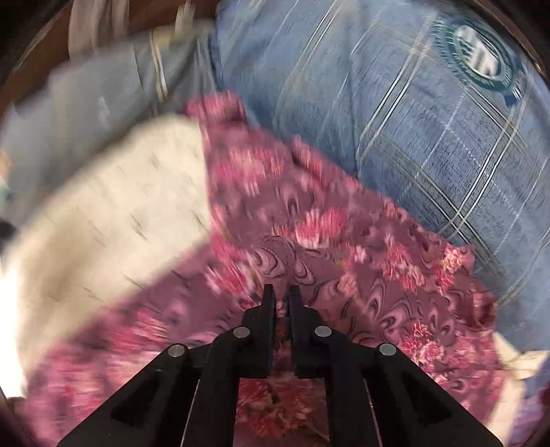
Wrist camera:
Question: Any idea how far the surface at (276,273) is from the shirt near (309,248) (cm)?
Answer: About 3.6 centimetres apart.

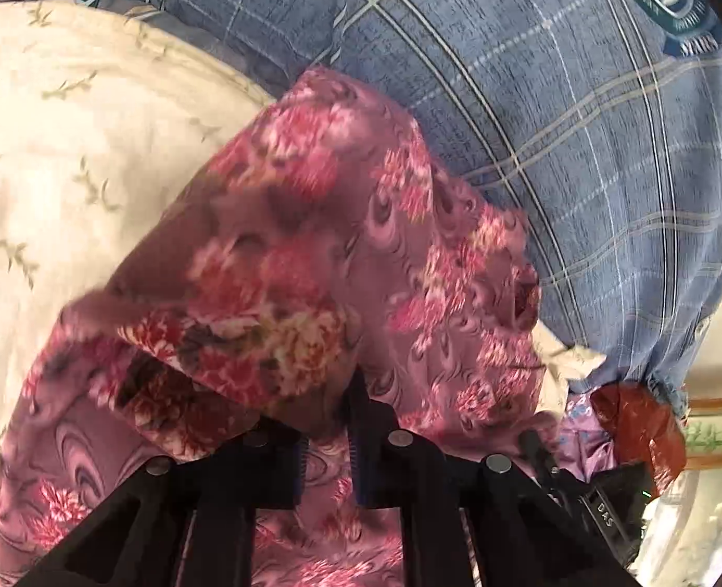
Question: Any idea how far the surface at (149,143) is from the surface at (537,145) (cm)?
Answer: About 27.1 centimetres apart.

